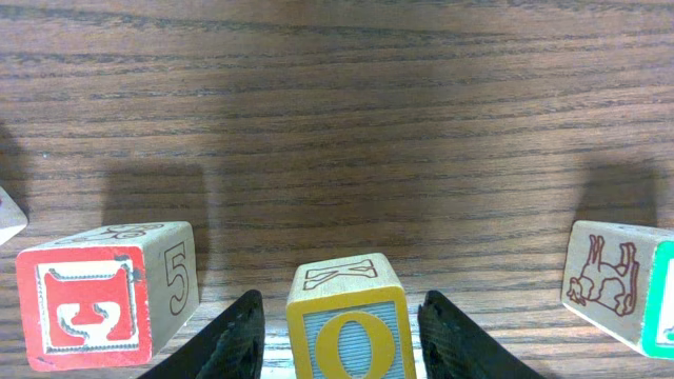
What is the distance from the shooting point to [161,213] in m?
0.109

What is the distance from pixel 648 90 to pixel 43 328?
0.185 metres

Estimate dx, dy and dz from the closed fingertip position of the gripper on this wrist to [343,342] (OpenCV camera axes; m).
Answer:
(0.002, 0.003, -0.013)

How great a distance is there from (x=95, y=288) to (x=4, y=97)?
0.073 meters

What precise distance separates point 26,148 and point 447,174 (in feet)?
0.435

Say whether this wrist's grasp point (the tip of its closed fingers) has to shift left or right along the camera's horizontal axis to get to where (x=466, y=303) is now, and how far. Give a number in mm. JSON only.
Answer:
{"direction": "right", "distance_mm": 43}

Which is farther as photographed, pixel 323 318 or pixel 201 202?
pixel 201 202

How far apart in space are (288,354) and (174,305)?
0.042 meters

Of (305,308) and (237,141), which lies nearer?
(305,308)

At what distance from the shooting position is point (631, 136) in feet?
0.364

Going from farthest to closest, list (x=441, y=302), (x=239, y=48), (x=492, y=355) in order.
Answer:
(x=239, y=48), (x=441, y=302), (x=492, y=355)

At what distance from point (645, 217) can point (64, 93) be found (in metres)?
0.191

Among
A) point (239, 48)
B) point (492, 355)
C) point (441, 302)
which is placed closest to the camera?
point (492, 355)

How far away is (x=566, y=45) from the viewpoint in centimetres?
10.8

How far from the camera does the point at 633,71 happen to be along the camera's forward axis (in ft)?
0.359

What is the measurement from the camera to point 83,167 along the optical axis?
0.351ft

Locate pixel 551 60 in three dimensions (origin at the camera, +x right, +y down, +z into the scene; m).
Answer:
(0.068, -0.041, 0.108)

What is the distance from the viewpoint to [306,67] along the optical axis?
10.6 centimetres

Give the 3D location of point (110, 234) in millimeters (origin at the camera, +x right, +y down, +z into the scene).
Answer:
(-63, 12, 93)

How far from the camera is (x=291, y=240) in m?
0.111

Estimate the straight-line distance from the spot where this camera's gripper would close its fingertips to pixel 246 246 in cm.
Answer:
3.6

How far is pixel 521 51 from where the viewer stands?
10.8cm

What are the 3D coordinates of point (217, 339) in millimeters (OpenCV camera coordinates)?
(-25, 30, 69)

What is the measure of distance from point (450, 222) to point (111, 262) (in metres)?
0.095

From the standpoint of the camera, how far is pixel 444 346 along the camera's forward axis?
0.217ft

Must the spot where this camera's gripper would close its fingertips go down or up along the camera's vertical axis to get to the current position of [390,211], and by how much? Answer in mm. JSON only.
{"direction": "up", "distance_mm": 27}

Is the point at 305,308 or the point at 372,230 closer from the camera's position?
the point at 305,308
